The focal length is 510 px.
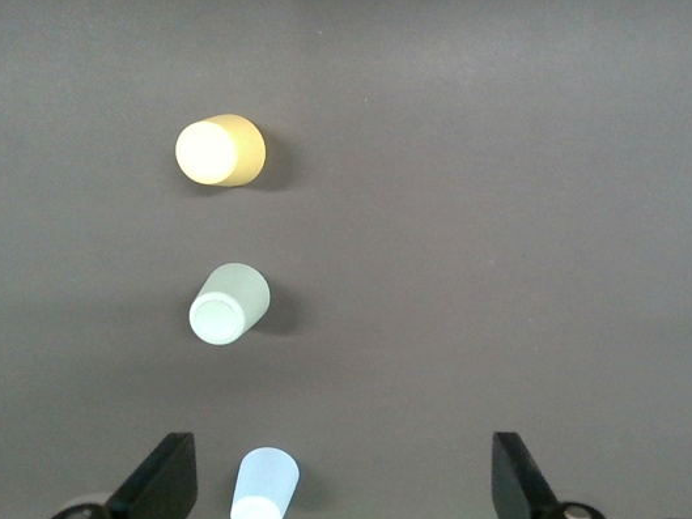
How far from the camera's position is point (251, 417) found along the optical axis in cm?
62.8

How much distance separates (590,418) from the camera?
0.615 metres

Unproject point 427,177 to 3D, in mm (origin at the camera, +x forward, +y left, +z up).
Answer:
(553, -89, 90)

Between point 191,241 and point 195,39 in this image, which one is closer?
point 195,39

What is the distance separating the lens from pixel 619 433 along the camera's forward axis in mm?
618

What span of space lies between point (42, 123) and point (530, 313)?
0.579m

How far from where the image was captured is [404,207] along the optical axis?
0.561 metres

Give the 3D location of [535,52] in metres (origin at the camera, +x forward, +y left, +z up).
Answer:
(0.519, -0.197, 0.214)

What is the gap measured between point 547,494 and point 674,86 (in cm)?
56.2

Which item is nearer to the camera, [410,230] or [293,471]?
[410,230]

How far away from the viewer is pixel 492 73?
0.525 m

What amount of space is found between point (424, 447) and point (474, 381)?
0.359 ft

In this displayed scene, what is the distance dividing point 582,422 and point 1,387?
2.361ft

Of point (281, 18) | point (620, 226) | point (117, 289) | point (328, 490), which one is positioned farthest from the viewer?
point (328, 490)

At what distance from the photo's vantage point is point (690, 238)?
55.8 cm

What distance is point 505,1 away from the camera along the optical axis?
50.9 centimetres

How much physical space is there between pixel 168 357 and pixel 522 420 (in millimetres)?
442

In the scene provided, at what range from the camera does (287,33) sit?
1.718 feet

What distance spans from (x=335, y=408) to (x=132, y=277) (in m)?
0.285

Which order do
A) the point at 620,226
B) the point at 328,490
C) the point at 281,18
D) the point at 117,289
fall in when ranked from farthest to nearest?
1. the point at 328,490
2. the point at 117,289
3. the point at 620,226
4. the point at 281,18

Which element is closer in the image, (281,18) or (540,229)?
(281,18)

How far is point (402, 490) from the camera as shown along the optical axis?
2.122ft

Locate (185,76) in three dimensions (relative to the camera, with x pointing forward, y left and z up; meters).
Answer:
(0.537, 0.167, 0.190)
